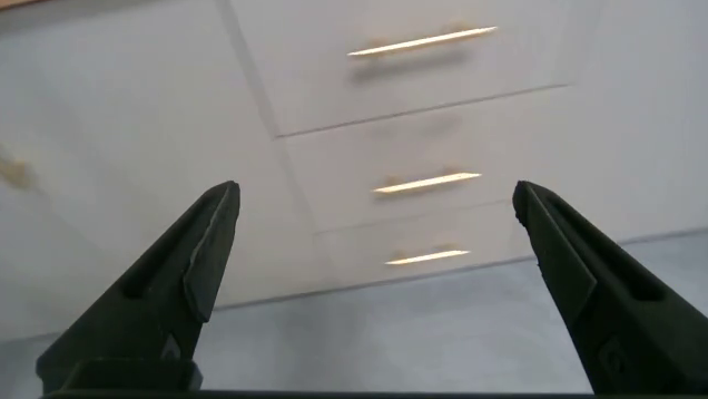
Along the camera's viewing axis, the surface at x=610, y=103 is fifty-four centimetres out.
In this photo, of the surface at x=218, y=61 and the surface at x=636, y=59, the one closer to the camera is the surface at x=218, y=61.
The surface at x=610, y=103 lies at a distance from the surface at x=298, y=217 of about fifty-three centimetres.
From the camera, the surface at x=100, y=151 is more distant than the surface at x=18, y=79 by eight centimetres.
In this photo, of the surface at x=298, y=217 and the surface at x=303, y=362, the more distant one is the surface at x=303, y=362.
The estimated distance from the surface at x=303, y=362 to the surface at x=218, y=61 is sixty-five centimetres.
